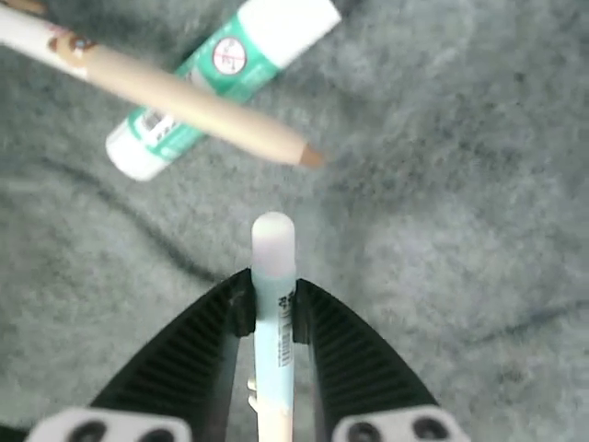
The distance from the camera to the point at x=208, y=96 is 0.116 meters.
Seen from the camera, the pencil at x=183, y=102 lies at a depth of 0.115 meters.
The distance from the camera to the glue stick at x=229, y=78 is 0.119 meters.
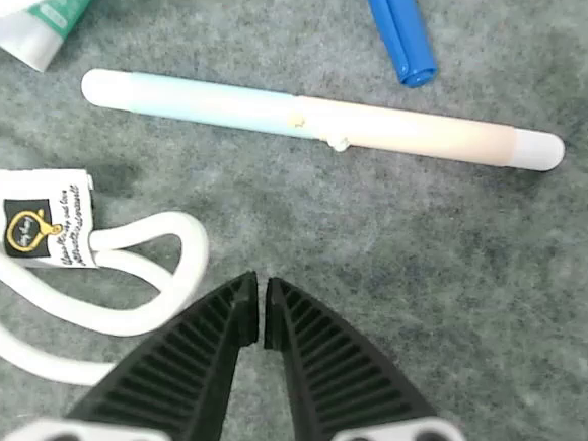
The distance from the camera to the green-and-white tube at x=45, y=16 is 0.138 meters.
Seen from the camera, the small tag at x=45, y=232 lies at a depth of 0.143 meters.
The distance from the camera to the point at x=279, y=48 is 0.144 meters.
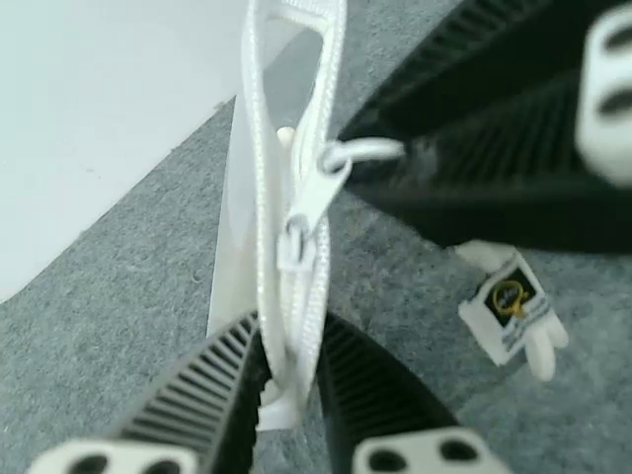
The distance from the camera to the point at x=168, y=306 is 0.360 meters.
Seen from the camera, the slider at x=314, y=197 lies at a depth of 0.104 meters.
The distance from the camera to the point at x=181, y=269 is 0.378 meters.
